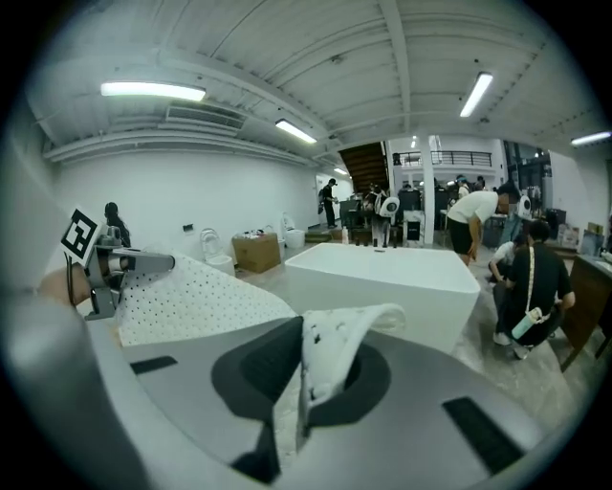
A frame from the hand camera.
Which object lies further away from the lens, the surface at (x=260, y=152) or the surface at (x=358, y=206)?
the surface at (x=358, y=206)
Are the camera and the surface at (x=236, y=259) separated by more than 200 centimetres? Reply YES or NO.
YES
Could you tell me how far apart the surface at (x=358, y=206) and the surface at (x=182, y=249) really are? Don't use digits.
four hundred thirty-seven centimetres
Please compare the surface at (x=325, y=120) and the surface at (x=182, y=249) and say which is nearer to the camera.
the surface at (x=182, y=249)
